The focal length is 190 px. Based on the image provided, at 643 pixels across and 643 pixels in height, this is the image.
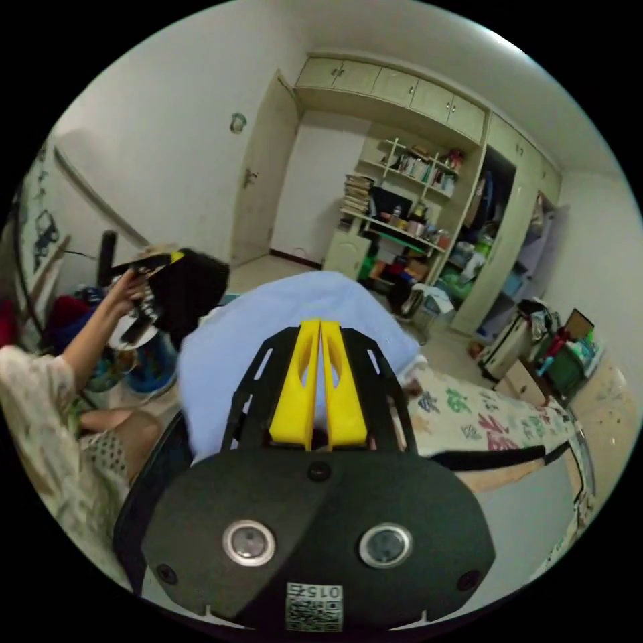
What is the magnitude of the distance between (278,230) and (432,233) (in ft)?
11.51

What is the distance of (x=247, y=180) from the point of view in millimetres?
2650

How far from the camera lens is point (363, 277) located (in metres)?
3.77

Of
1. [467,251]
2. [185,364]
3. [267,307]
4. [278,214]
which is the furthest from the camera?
[278,214]

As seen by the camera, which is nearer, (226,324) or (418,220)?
(226,324)

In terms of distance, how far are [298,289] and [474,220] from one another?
3856mm

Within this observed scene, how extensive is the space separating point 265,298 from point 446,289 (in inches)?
145.07

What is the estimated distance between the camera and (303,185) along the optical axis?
3.65 m

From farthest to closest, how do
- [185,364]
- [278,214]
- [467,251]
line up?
[278,214] → [467,251] → [185,364]

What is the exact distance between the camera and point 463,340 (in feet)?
11.23

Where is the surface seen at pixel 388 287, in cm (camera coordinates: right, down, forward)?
(150.4, -92.5, 394.7)

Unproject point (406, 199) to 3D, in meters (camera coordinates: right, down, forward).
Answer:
(1.666, -2.470, 2.946)

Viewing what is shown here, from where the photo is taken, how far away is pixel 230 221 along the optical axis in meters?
2.79

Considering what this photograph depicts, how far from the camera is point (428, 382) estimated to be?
889 millimetres

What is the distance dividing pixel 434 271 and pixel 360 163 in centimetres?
274.5

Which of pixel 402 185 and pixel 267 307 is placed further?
pixel 402 185

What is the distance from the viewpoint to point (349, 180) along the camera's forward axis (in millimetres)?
2630

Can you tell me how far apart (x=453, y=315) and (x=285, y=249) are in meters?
4.14

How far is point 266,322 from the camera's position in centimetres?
46.0

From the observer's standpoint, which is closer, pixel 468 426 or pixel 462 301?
pixel 468 426

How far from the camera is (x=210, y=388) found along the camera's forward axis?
328 millimetres

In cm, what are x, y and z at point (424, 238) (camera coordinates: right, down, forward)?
(192.0, -167.5, 297.9)

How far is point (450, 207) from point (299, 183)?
3.30 meters
